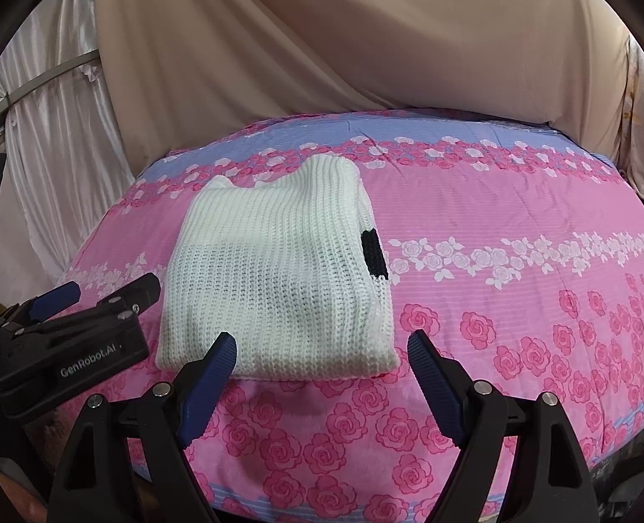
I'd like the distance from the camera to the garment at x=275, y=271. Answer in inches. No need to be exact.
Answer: 8
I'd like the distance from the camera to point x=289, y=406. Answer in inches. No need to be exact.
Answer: 7
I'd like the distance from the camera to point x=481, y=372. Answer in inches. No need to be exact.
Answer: 7
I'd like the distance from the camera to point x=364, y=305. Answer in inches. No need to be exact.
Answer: 7
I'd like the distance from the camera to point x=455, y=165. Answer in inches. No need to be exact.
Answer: 15
